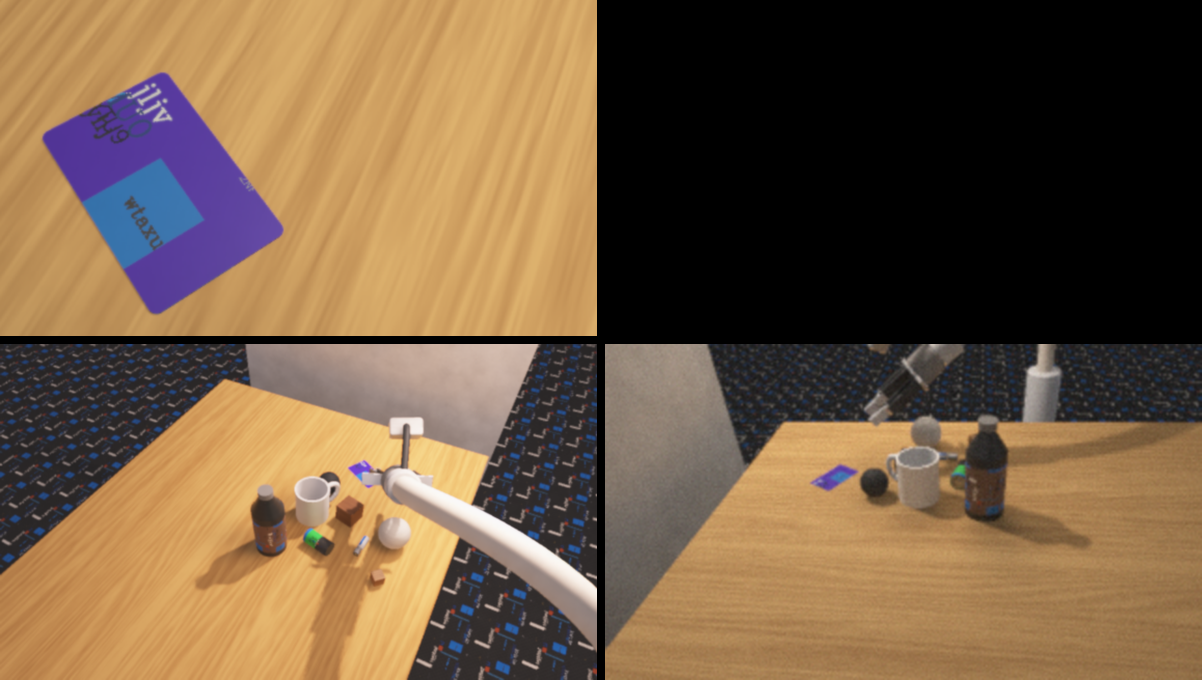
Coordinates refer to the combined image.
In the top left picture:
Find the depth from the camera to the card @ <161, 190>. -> 25.1 centimeters.
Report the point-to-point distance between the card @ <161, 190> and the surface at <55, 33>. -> 8.8 centimeters.
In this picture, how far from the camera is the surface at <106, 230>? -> 24.3 centimeters.
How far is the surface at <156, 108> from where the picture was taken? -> 26.8 centimeters.
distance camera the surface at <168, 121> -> 26.5 centimeters.
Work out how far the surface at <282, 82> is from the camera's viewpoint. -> 27.6 centimeters.
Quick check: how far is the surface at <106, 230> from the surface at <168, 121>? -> 4.9 centimeters.
